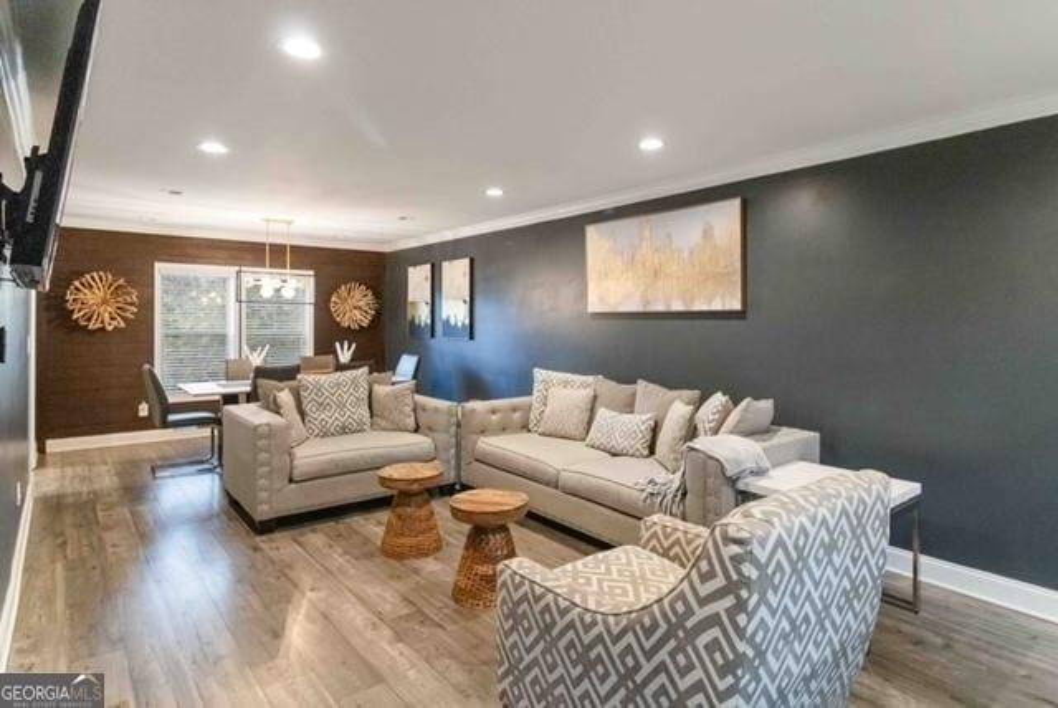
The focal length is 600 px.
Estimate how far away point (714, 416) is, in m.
3.57
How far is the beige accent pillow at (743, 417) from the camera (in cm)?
336.5
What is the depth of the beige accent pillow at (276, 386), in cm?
443.8
